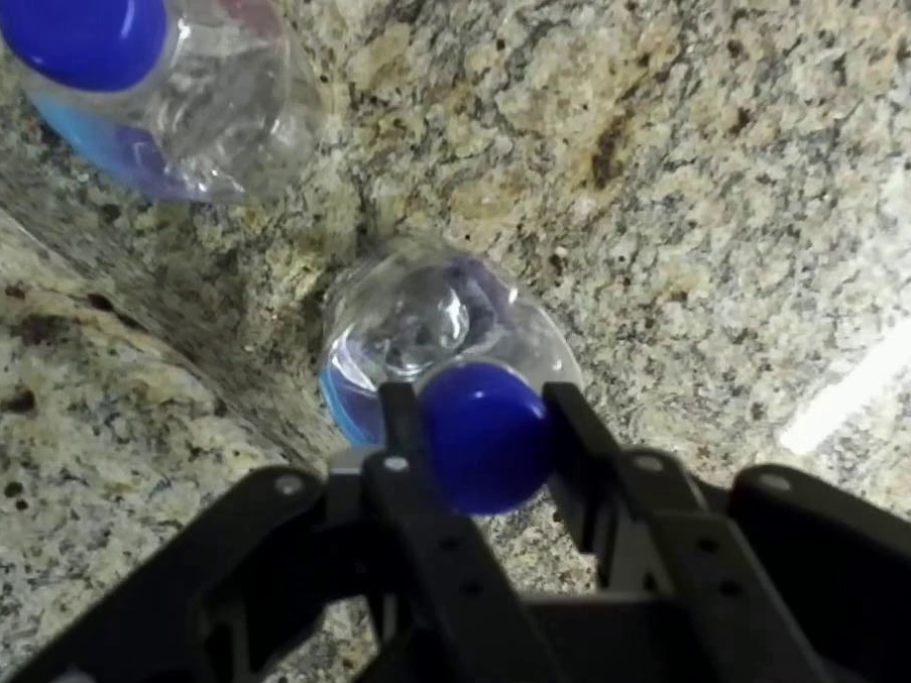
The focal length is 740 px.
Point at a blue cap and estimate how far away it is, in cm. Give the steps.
Pixel: (88, 41)
Endpoints: (7, 45), (162, 45)
Size in pixels = 162 - 7 = 155 px
Physical size ≈ 3.0 cm
Depth = focal length × physical size / size in pixels = 740 × 3.0 / 155 = 14.3 cm
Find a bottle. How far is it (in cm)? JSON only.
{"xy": [168, 82], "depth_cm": 17.1}
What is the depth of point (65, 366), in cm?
22.3
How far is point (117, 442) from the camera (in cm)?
22.7
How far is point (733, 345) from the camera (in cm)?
32.5
